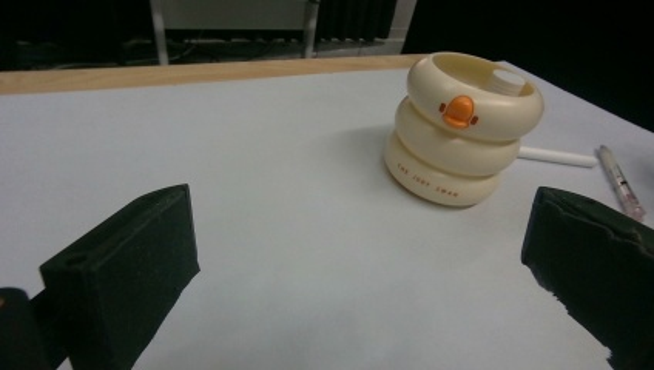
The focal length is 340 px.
- What's the depth to the spot at column 307, row 90?
a. 785 mm b. 403 mm
- b.
- How much deeper does the spot at column 492, row 247 sit in the image than the spot at column 99, row 350?
a. 194 mm b. 93 mm
- a.
- the camera and the spot at column 209, row 313 less than 300 mm apart?
a. No b. Yes
- b.
- distance camera the spot at column 13, row 178
a. 146 mm b. 226 mm c. 94 mm
- b.
- Relative to the spot at column 423, row 147, how far back does the spot at column 36, row 37 sit?
a. 1252 mm b. 136 mm c. 597 mm d. 285 mm
- a.
- Quick check: how far is the spot at column 99, row 350 from the spot at column 307, row 90?
a. 372 mm b. 41 mm c. 179 mm d. 86 mm
- a.
- Based on this photo, what's the distance between the spot at column 13, row 178 and the spot at column 36, row 37?
a. 3455 mm b. 1815 mm c. 6576 mm d. 12518 mm
- b.
